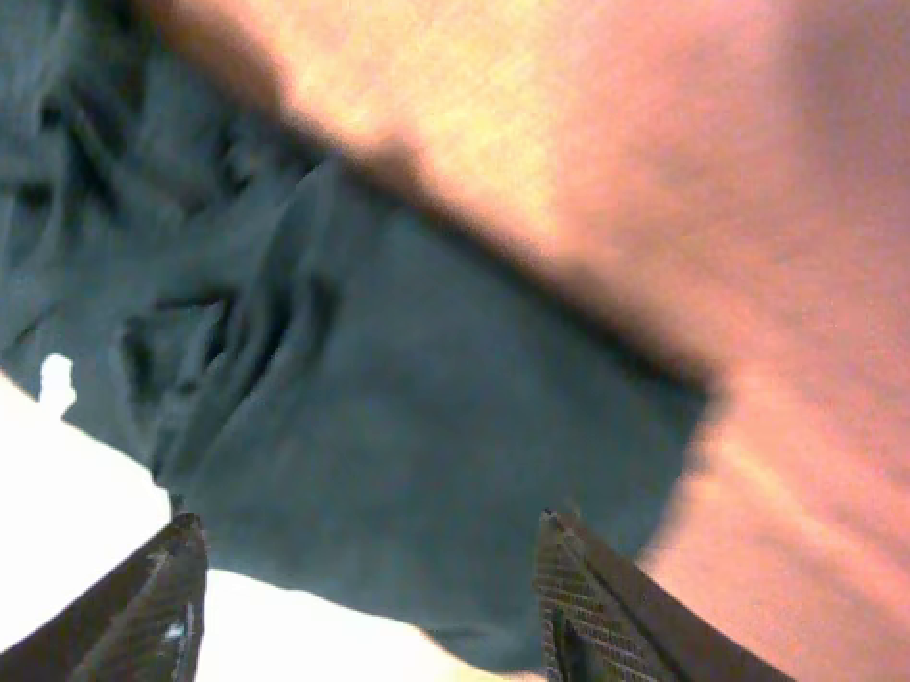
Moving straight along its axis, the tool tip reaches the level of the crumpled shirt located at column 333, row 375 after 11.3 centimetres.
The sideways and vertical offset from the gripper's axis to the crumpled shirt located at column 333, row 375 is 1.2 centimetres to the left and 2.9 centimetres down.
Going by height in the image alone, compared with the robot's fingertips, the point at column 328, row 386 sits higher.
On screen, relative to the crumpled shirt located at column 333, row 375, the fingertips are lower.
